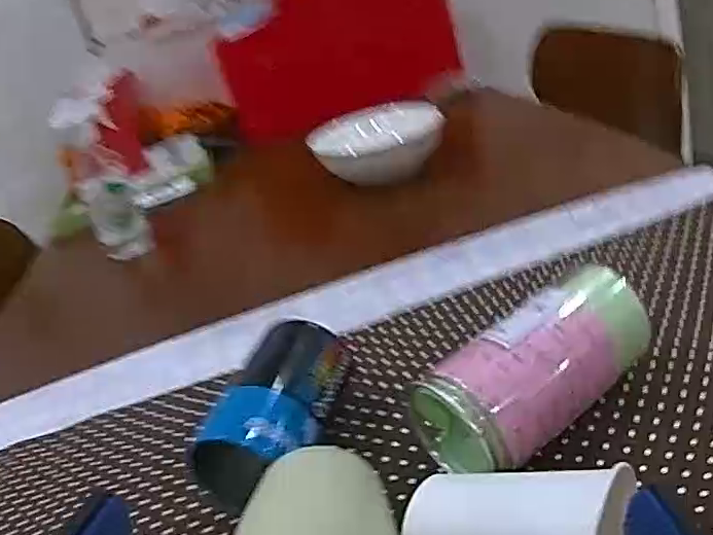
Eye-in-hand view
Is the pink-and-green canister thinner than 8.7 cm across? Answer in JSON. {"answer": true}
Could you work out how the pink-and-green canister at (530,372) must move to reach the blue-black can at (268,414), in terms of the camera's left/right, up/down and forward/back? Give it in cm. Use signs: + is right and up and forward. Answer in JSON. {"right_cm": -13.3, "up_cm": -2.3, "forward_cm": 2.3}
